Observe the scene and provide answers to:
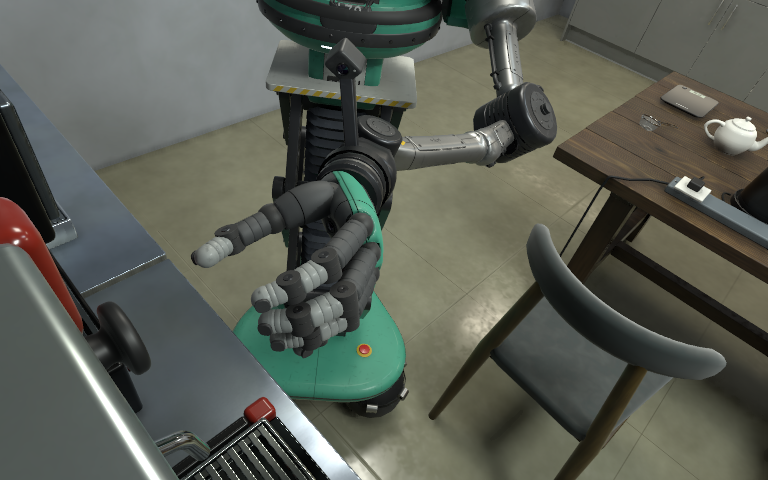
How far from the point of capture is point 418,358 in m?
1.822

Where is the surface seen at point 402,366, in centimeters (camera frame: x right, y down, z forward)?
(5.7, 38.9, 151.0)

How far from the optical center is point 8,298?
214 millimetres

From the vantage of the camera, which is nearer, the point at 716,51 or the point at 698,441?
the point at 698,441

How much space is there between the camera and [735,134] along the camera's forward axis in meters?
1.640

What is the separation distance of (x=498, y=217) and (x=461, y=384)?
1167mm

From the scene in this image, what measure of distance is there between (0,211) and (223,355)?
2.049ft

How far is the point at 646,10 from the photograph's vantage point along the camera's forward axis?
3712mm

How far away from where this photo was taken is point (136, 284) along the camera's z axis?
0.912m

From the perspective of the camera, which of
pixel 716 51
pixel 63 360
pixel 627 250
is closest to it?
pixel 63 360

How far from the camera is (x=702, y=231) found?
1377 mm

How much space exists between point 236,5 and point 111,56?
61.5 cm

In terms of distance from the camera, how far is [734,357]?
204.4cm

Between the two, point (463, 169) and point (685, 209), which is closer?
point (685, 209)

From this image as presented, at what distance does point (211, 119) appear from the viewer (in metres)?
2.580

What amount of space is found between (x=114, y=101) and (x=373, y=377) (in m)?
1.689

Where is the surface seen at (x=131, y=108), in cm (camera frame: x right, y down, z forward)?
(-114.7, -59.7, 223.2)

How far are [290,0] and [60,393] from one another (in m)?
0.738

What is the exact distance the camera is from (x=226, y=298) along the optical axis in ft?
6.192

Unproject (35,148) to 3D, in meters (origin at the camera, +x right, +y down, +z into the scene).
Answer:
(-0.796, -0.209, 1.122)

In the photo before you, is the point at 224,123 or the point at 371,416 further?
the point at 224,123

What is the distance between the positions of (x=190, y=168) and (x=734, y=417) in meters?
2.530

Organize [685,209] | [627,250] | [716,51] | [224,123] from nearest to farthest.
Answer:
[685,209] → [627,250] → [224,123] → [716,51]
